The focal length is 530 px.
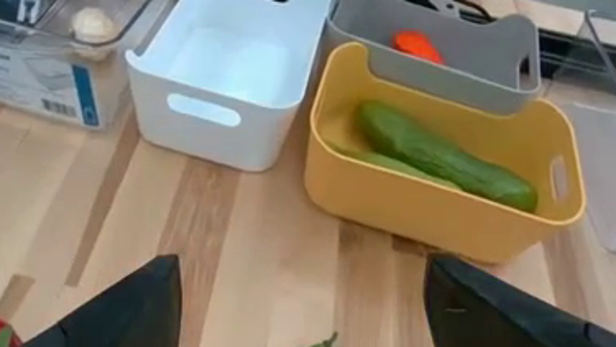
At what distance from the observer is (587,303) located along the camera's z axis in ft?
1.448

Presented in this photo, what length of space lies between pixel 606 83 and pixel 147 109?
1.768 feet

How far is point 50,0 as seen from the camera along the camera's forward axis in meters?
0.533

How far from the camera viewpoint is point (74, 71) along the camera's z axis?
0.378 m

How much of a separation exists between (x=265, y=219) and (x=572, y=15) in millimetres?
580

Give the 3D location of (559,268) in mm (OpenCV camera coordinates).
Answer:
(207, 80, 458)

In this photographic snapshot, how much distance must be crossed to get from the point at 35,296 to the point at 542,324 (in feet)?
1.117

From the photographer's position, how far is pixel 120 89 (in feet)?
1.380

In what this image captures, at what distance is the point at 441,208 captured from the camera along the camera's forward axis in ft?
1.296

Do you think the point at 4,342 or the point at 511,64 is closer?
the point at 4,342

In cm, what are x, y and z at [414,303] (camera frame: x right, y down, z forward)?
(7.8, 9.7, 40.3)

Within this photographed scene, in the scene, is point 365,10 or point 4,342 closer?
point 4,342

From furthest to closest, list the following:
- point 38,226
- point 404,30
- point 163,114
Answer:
point 404,30
point 163,114
point 38,226

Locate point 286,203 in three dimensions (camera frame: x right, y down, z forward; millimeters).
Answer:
(-19, 25, 438)

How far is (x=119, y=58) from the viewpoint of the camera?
1.273ft

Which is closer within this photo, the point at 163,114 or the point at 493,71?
the point at 163,114

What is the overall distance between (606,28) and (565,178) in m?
0.406

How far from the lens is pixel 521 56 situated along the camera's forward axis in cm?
55.0

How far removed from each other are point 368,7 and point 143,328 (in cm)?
56.0

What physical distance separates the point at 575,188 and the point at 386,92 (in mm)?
173

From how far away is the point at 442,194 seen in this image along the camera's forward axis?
382 millimetres

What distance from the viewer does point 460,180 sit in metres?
0.449

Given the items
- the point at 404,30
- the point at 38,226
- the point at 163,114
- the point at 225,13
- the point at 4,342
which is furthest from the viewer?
the point at 404,30
